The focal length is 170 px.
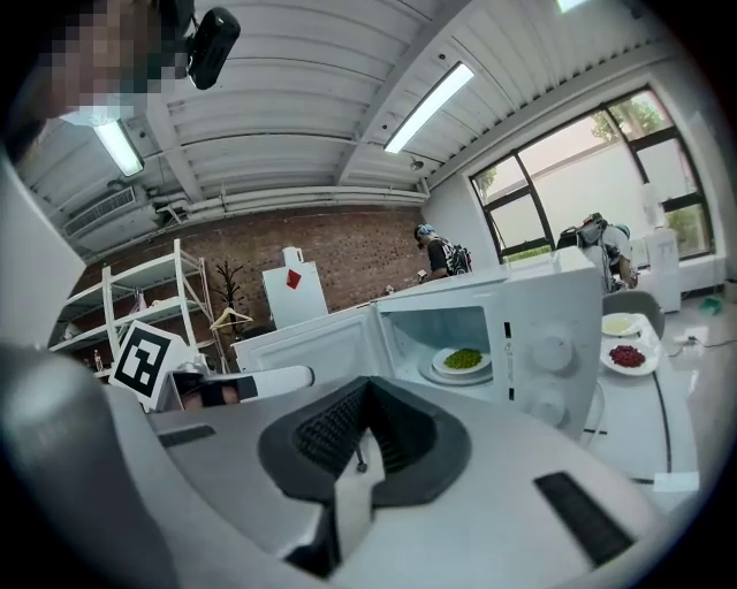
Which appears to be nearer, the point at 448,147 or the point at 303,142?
the point at 303,142

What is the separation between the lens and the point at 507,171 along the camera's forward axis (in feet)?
5.929

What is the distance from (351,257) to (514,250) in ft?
8.079

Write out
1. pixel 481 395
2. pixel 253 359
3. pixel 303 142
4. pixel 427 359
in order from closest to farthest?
pixel 481 395
pixel 253 359
pixel 427 359
pixel 303 142

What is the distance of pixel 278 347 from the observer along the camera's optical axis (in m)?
0.324

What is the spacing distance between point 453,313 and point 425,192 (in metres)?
2.970

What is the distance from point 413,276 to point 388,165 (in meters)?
1.802

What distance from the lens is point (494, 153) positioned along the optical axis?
1720 mm

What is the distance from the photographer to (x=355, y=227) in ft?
8.260

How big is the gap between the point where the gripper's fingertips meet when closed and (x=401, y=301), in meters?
0.253

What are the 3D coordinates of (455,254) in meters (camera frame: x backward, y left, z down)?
(-1.392, -0.770, -0.320)

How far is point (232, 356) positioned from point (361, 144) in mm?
2668

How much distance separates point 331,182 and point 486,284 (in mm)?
2739

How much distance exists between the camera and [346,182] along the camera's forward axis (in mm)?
2351

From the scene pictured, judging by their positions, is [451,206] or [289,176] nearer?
[289,176]

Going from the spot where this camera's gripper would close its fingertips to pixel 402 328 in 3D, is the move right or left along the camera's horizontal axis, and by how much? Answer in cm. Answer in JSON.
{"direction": "right", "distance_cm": 10.4}

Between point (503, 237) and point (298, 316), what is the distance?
301.5 cm

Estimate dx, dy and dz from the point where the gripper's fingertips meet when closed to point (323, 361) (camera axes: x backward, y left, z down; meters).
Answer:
(-0.261, 0.091, 0.105)

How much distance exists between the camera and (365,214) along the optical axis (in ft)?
8.601

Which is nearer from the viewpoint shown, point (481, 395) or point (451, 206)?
point (481, 395)

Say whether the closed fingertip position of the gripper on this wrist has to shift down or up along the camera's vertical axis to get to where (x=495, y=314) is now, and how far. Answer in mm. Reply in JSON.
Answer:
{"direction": "up", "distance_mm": 25}

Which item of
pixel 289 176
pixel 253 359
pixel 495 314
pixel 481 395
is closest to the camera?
pixel 495 314

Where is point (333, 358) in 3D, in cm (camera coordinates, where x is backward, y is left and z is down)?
(-37.7, 7.6, 15.3)

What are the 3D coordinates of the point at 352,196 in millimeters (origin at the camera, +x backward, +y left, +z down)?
(-2220, 189, -1325)

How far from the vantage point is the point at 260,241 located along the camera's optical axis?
6.272ft

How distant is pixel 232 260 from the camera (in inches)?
68.28

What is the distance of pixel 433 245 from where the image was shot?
56.55 inches
